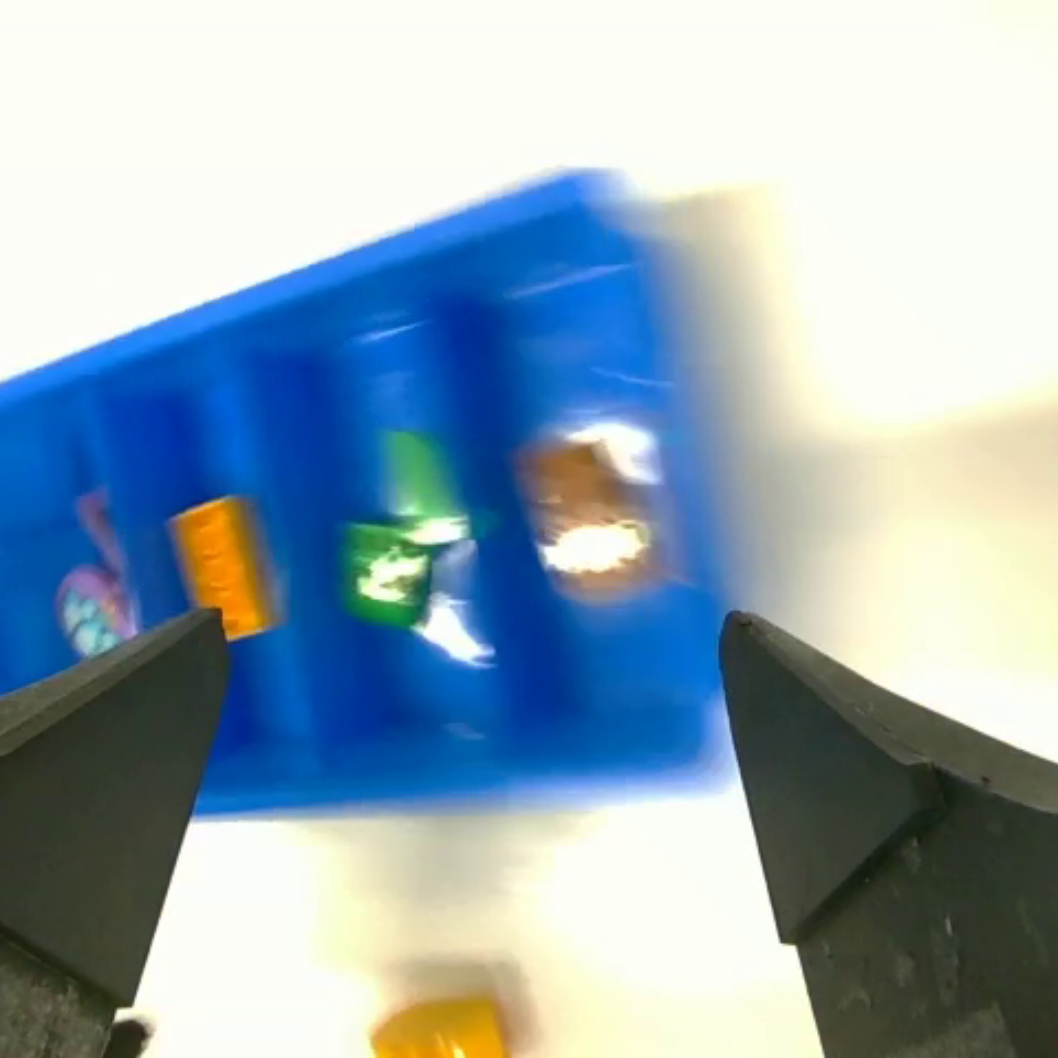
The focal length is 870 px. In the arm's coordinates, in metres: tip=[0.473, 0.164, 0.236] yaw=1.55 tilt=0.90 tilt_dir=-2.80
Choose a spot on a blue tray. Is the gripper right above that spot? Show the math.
Blue tray: pixel (516, 314)
Where the gripper would land: (710, 549)
Gap right in the image: about -0.079 m
Gap up in the image: about 0.095 m
Image right, in the arm's axes = (cos(yaw), sin(yaw)) = (cos(1.55), sin(1.55)) = (0.021, 1.000)
Image up, in the arm's axes = (-sin(yaw), cos(yaw)) = (-1.000, 0.021)
Move = gap right * image right + gap up * image up = -0.079 * (0.021, 1.000) + 0.095 * (-1.000, 0.021) = (-0.097, -0.077) m
Goal = tip + move = (0.473, 0.164) + (-0.097, -0.077) = (0.376, 0.087) m
Length of the move = sqrt((-0.097)^2 + (-0.077)^2) = 0.124 m
Lined up (within 0.02 m)? 0.124 >= 0.02, so no
